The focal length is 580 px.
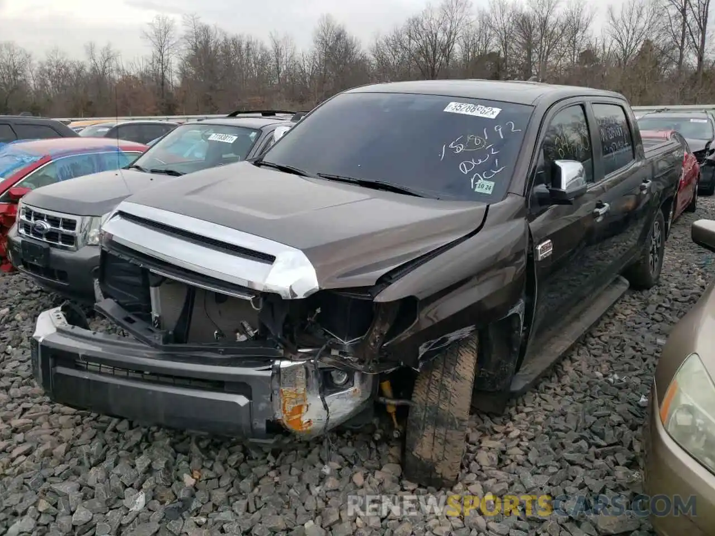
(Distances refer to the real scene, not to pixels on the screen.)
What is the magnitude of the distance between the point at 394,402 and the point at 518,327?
735 mm

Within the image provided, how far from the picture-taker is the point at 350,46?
148 feet

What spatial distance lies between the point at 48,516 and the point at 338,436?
1.37m

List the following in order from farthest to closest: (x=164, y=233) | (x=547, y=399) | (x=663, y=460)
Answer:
(x=547, y=399)
(x=164, y=233)
(x=663, y=460)

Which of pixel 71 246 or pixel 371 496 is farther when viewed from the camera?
pixel 71 246

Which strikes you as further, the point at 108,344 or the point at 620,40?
the point at 620,40

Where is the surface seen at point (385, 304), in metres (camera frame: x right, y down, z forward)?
(0.11, 0.14, 2.21)

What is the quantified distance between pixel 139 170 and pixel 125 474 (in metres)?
3.53

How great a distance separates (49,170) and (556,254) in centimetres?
542

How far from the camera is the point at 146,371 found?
241cm

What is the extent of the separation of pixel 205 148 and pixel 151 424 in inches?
154

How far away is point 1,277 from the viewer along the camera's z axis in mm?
5715

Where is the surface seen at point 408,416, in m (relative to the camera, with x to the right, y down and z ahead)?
(0.24, 0.70, 2.74)

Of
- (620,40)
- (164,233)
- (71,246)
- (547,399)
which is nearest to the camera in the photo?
(164,233)

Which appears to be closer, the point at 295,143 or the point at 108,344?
the point at 108,344

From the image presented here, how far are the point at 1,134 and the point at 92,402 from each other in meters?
8.35

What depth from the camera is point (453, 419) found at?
8.82ft

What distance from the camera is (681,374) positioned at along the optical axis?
2203mm

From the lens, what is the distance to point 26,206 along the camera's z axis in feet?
15.3

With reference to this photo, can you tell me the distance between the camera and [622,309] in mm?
5277

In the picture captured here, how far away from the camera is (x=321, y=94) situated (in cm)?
4138

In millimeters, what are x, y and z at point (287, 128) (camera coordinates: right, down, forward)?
(-700, -1397, 5856)

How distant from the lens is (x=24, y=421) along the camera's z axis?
319 centimetres
